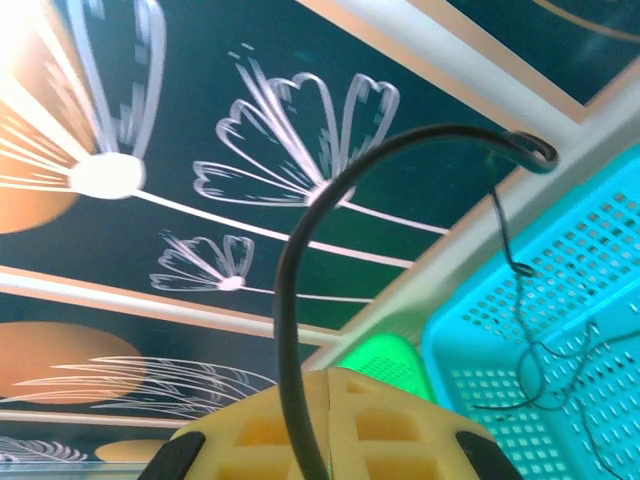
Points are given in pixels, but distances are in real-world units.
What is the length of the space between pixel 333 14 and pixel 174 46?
0.312 ft

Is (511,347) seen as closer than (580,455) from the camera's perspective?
No

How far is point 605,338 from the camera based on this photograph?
343mm

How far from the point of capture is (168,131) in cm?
27.0

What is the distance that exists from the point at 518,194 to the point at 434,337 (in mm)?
155

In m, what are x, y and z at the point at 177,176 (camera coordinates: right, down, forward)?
(-0.108, -0.051, 0.300)

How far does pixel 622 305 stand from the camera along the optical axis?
1.108 ft

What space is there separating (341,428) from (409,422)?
1.3 cm

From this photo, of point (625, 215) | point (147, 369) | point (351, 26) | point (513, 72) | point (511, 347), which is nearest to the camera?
point (351, 26)

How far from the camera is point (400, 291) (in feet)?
1.494

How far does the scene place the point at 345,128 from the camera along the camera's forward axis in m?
0.287

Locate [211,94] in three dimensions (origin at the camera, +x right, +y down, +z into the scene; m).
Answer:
(-0.070, -0.097, 0.255)

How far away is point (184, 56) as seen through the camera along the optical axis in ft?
0.772

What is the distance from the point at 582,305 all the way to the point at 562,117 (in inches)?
6.68

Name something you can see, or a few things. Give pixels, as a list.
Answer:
- thin black cable (287,260)

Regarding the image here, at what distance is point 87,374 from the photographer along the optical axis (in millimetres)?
512

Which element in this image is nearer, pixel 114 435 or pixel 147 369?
pixel 147 369

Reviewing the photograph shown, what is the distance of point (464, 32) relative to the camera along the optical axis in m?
0.246
